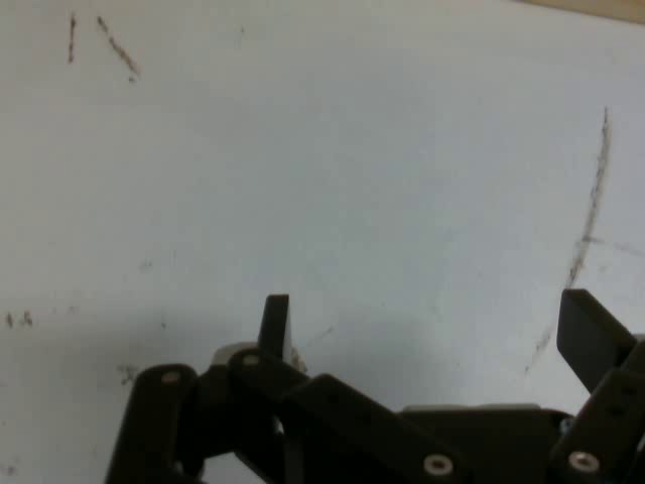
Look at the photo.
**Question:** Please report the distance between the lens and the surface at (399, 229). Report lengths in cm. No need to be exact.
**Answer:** 29 cm

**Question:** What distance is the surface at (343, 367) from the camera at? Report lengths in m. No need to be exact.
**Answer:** 0.28 m

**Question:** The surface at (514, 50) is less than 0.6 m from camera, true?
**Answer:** yes

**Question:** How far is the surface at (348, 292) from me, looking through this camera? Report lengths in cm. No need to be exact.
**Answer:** 29 cm

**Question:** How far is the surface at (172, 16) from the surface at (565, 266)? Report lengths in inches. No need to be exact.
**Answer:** 9 in

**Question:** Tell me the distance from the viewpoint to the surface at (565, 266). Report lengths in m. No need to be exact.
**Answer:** 0.29 m

